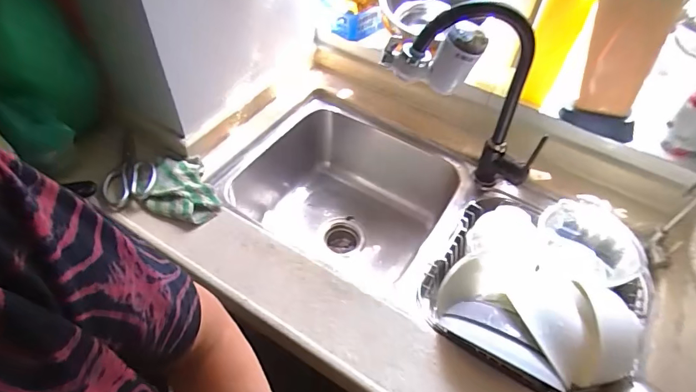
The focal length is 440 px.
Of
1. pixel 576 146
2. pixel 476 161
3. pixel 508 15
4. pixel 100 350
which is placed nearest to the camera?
pixel 100 350

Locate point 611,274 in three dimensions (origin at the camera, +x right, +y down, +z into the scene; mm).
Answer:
(431, 127, 711)

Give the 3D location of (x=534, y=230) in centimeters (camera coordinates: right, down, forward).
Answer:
(32.9, 6.1, 76.7)

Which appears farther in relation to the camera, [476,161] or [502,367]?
[476,161]

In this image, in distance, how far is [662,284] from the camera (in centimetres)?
73.9

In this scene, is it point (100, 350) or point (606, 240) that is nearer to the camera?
point (100, 350)

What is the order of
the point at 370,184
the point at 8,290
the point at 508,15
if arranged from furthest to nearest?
the point at 370,184
the point at 508,15
the point at 8,290

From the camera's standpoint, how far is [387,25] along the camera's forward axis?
3.021 feet

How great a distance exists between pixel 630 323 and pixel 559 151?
14.20 inches

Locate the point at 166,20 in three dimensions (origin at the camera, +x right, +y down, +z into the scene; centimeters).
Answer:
(-53.4, -51.5, 128.0)

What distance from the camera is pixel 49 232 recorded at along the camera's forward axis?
0.226 metres

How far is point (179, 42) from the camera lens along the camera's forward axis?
129.7 centimetres

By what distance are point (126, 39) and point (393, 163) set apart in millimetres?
591

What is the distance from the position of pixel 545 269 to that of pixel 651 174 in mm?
281

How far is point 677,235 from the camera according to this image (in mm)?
724

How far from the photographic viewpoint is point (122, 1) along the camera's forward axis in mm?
638

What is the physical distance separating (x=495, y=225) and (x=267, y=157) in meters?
0.599

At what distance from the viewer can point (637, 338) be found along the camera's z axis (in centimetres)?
57.9

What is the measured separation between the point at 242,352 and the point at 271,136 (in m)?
0.586

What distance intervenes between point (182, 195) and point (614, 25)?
0.781 meters

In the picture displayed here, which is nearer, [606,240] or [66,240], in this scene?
[66,240]

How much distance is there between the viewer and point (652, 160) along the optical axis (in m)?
0.785

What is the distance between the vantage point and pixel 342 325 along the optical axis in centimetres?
64.2
